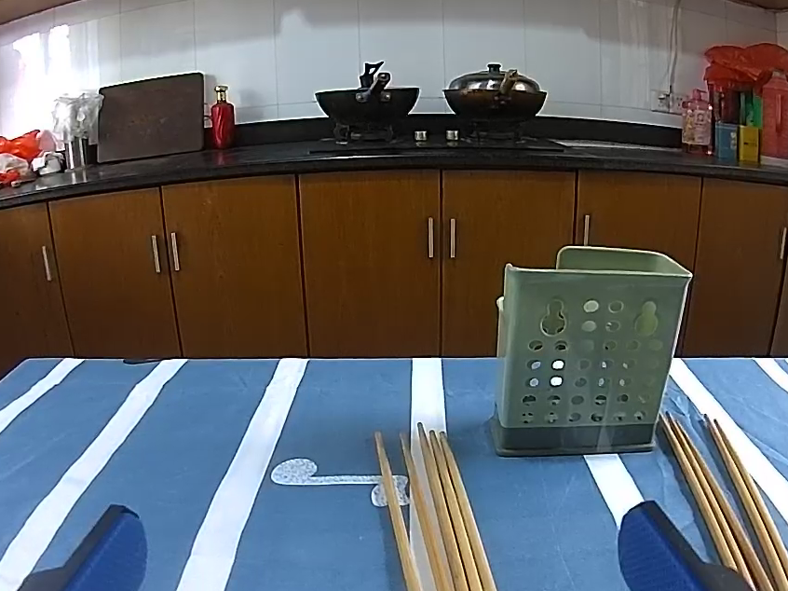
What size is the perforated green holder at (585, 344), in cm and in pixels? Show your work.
True size ≈ 15.5 cm
Edge pixels: (585, 453), (596, 248)
Size in pixels = √((596 − 585)² + (453 − 248)²) = 205 px
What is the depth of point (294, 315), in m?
1.592
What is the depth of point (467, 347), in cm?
164.8
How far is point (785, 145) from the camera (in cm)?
157.3
